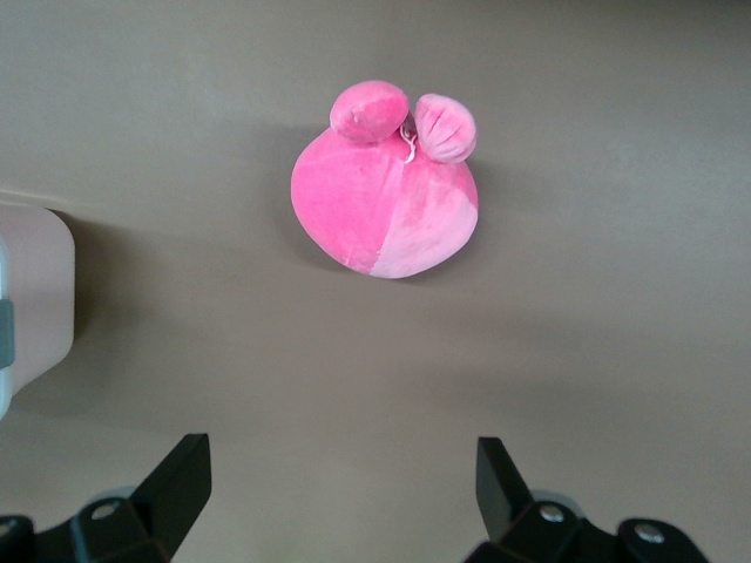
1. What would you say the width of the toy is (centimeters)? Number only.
17.6
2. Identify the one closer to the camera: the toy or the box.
toy
